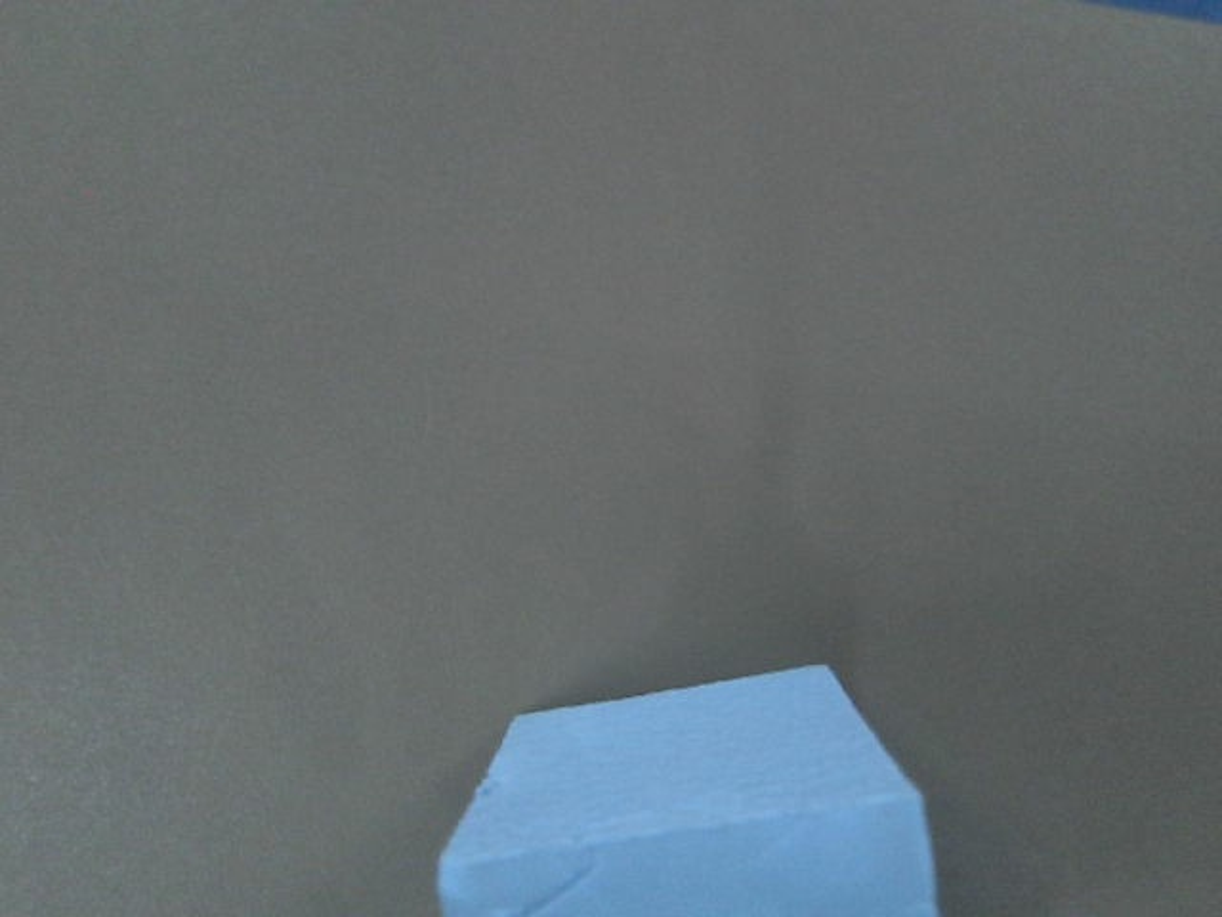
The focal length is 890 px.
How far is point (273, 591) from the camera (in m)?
0.17
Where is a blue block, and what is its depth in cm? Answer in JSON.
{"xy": [745, 797], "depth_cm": 11.3}
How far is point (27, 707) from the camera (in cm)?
17.5
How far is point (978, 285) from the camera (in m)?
0.16
